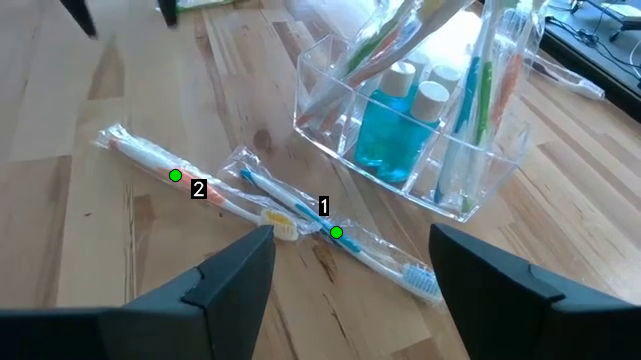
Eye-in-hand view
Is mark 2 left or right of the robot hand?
That's left.
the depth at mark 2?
Close to 260mm.
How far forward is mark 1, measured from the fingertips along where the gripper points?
119mm more.
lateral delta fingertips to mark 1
About 4mm to the left.
